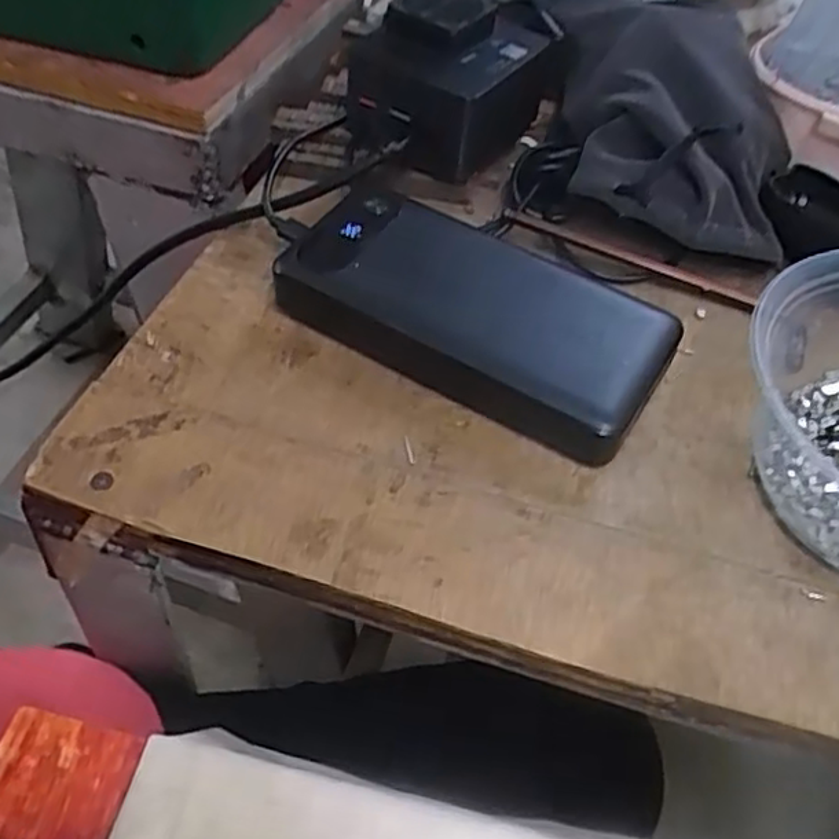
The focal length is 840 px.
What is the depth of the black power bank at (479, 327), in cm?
34.3
